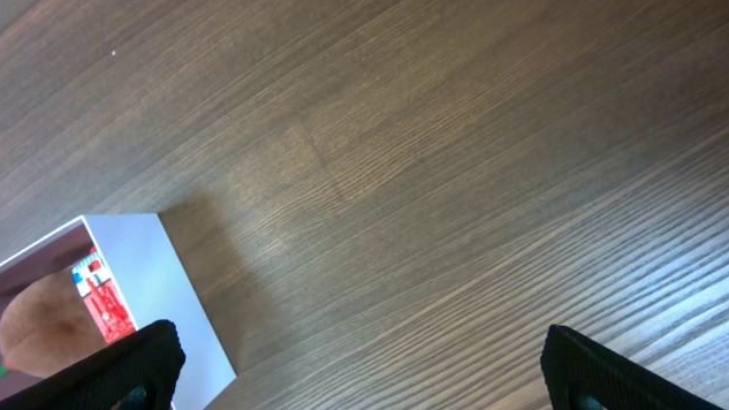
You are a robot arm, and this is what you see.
- Need depth of the spot at 696,47 from the camera. In cm, please. A rough figure will do.
- 32 centimetres
- From where this photo was taken, how far away is the spot at 390,38 in cm? A rough figure will do.
- 36 centimetres
- Could you estimate how far the spot at 660,108 is from the camera in cm? A rough figure will do.
- 33 centimetres
- How far into the scene is the spot at 481,321, counting from the camera in cm? A rough figure will do.
- 35 centimetres
- how far away is the spot at 434,230 from the camera in this shot
In cm, please. A rough figure will do.
- 35 centimetres
- Between the spot at 434,230 and the spot at 390,38, how far is it in cm? A rough figure will do.
- 19 centimetres
- How far does the spot at 99,342 lie from the point of view of this shot in cm? A rough figure will do.
- 33 centimetres
